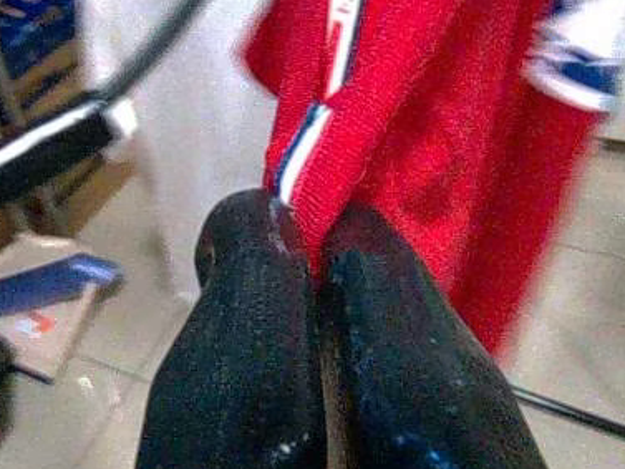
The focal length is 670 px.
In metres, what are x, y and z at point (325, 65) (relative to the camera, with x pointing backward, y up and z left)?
(-0.111, 0.028, -0.002)

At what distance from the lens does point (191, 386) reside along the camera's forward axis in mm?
62

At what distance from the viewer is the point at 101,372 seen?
1.068m

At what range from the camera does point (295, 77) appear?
0.113 meters

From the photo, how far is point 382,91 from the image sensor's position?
0.310ft

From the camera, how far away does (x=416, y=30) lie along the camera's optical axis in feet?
0.319

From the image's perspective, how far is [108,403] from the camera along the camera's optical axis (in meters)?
1.025

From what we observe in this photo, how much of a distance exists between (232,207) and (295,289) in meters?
0.016

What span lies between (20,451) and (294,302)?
1042 millimetres

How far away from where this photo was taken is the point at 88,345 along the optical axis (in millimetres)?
1109

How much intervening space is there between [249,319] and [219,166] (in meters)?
0.755

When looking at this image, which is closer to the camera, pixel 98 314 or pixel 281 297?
pixel 281 297

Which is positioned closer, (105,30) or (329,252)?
(329,252)

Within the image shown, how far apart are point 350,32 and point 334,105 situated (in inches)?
0.87

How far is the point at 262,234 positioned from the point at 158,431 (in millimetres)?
26

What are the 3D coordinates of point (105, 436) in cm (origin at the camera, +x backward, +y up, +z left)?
(-98.8, -29.3, 30.4)

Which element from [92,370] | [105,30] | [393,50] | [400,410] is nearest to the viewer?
[400,410]

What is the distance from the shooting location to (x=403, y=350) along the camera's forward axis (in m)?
0.066

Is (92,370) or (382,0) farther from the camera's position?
(92,370)

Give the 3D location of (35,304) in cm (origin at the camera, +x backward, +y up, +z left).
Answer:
(-115.9, -12.2, 48.8)

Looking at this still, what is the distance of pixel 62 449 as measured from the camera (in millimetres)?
972

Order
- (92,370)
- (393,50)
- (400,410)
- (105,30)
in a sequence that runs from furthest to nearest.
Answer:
(92,370) > (105,30) > (393,50) > (400,410)
